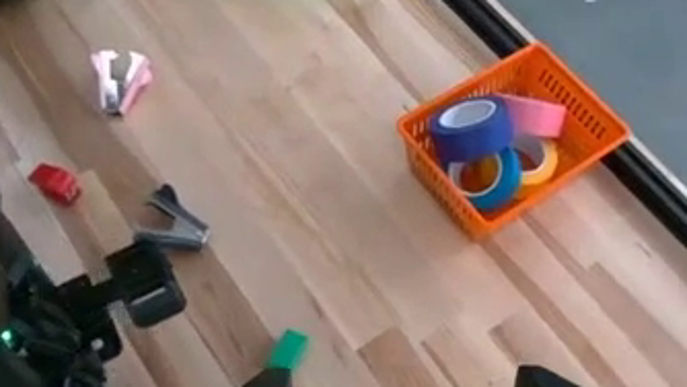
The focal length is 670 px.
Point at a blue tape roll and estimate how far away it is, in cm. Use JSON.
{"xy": [472, 130], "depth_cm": 48.6}
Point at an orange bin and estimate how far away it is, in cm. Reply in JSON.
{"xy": [531, 75], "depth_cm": 56.4}
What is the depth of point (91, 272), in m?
0.508
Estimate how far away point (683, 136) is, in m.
1.649
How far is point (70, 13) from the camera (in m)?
0.612
